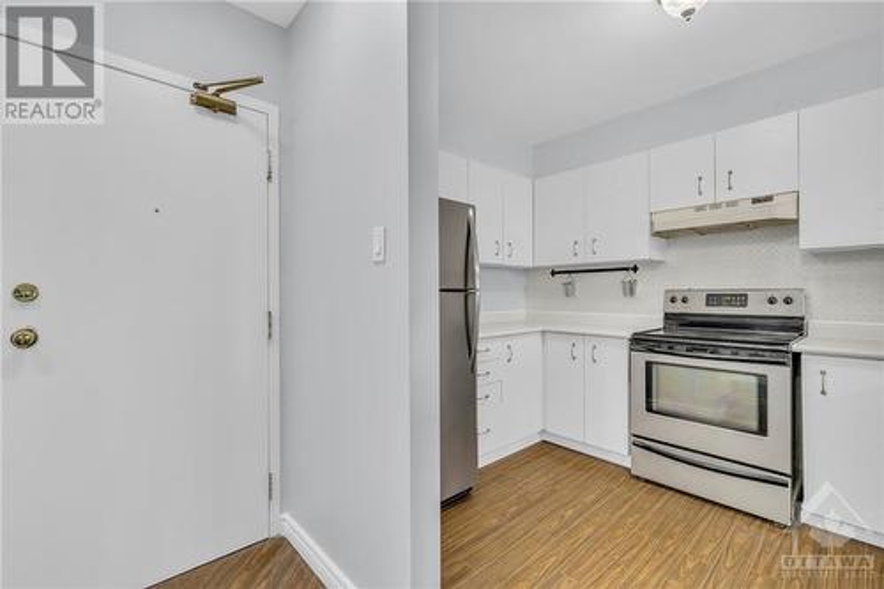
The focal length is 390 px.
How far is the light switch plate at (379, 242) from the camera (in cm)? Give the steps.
Endpoints: (379, 226), (378, 263)
True size ≈ 13.1 cm
Size in the image = √((379 − 378)² + (263 − 226)²) = 37 px
Distance from the camera = focal length × true size / size in the image = 390 × 13.1 / 37 = 138.1 cm
